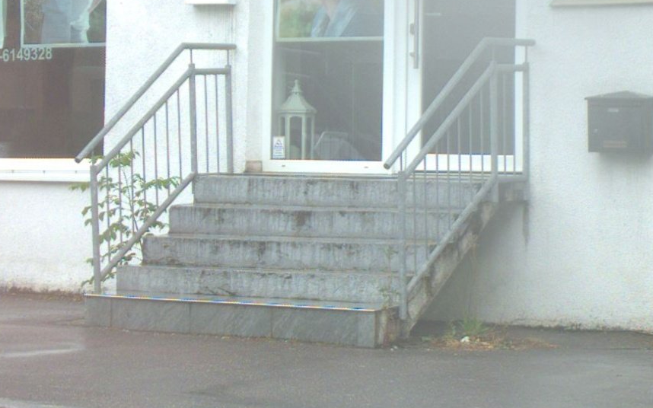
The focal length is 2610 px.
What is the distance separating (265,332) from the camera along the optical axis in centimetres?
1553

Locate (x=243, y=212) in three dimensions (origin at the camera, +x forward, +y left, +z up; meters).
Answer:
(16.67, 0.53, -0.06)

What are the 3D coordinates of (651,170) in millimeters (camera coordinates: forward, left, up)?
(16039, -1989, 206)

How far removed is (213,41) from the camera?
1787cm

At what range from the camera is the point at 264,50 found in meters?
17.6

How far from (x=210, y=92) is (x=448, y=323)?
7.95 ft

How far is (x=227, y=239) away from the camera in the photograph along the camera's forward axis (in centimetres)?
1663

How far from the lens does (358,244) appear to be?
1618 centimetres

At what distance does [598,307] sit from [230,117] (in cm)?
305

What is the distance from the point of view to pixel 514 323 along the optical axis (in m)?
16.5

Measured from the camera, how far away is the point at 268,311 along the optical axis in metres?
15.5

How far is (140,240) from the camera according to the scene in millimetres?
18183

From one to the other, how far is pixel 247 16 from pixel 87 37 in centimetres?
160

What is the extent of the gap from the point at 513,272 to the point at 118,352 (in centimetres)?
255

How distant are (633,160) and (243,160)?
116 inches

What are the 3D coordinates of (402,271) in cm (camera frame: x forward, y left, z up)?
(1561, -45, -40)

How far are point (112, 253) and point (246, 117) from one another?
147 centimetres

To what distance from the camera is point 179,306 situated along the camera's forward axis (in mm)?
15906

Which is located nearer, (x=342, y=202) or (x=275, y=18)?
(x=342, y=202)
